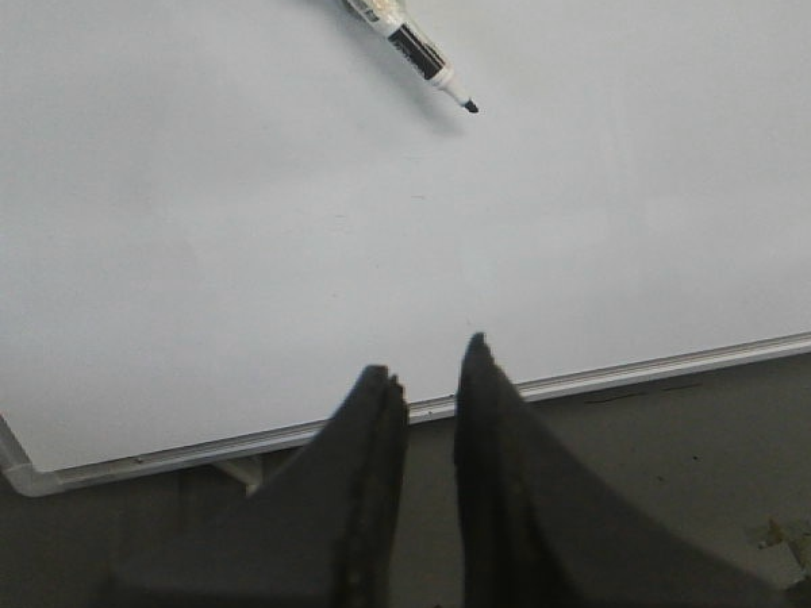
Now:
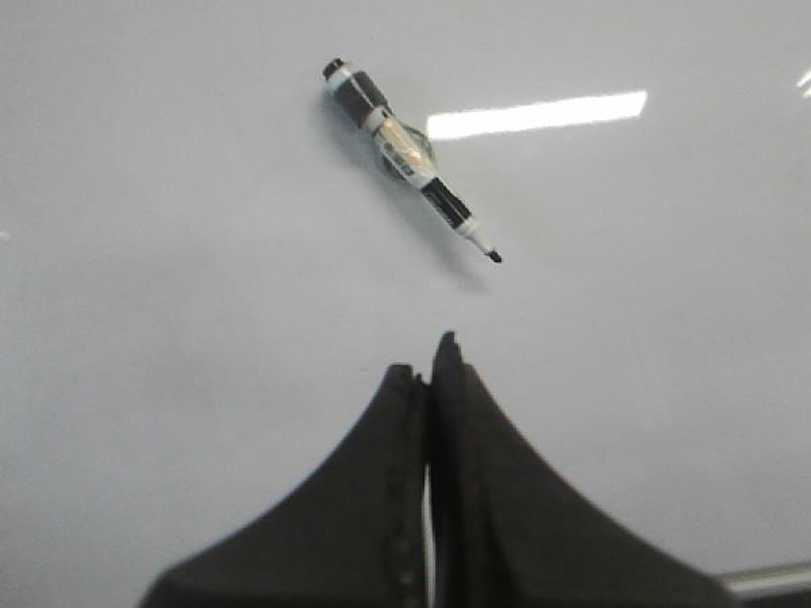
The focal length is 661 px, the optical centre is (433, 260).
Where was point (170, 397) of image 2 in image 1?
[151, 255]
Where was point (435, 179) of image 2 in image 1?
[403, 25]
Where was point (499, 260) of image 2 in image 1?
[476, 110]
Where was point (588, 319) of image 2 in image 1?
[567, 158]
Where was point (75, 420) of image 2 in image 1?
[60, 280]
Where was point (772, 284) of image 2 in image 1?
[758, 111]
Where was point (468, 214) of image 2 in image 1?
[441, 63]
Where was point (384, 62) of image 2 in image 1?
out of view
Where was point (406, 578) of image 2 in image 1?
on the gripper
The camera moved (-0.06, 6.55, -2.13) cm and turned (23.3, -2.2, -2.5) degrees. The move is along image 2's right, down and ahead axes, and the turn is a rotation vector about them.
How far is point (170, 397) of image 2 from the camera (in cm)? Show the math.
Same point in image 1: (151, 255)
Lens distortion: small
Without the rotation = (151, 255) rotated by (-23.3, 2.2, 2.5) degrees = (154, 523)
Shift in y = 523 − 397 = 126 px
Pixels from centre = 523 − 260 = 263 px
Depth = (focal length × move down − pixels from centre × move ahead) ÷ shift = (661 × 6.55 − 263 × (-2.13)) ÷ 126 = (4329.55 − (-560.19)) ÷ 126 = 4889.74 ÷ 126 = 38.8 cm
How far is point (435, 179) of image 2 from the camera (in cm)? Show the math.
Same point in image 1: (403, 25)
Lens distortion: small
Without the rotation = (403, 25) rotated by (-23.3, 2.2, 2.5) degrees = (434, 303)
Shift in y = 303 − 179 = 124 px
Pixels from centre = 303 − 260 = 43 px
Depth = (focal length × move down − pixels from centre × move ahead) ÷ shift = (661 × 6.55 − 43 × (-2.13)) ÷ 124 = (4329.55 − (-91.59)) ÷ 124 = 4421.14 ÷ 124 = 35.7 cm
